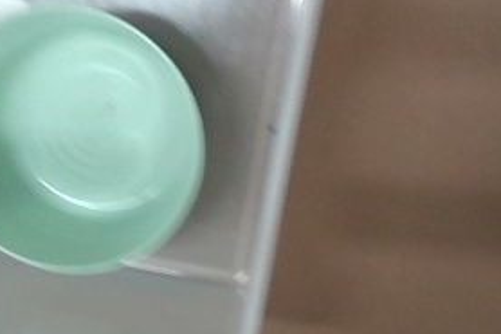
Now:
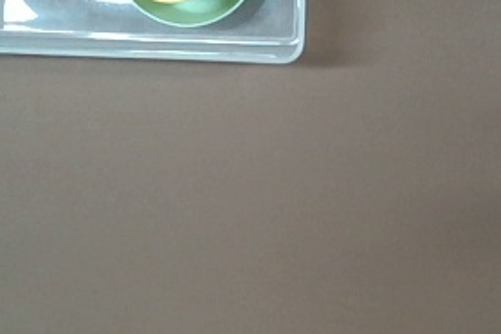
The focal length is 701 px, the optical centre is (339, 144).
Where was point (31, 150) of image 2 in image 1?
out of view
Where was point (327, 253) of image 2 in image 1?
out of view
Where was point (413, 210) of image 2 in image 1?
out of view
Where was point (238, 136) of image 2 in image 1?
out of view
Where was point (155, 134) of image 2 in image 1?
out of view
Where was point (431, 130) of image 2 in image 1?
out of view
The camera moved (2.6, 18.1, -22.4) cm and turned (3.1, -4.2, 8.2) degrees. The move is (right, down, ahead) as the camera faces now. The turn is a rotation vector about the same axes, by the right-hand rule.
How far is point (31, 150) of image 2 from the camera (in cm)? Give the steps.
Match in image 1: out of view, so can't triangulate
Depth: about 61.2 cm
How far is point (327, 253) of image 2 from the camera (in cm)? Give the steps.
Match in image 1: out of view, so can't triangulate
Depth: about 61.6 cm
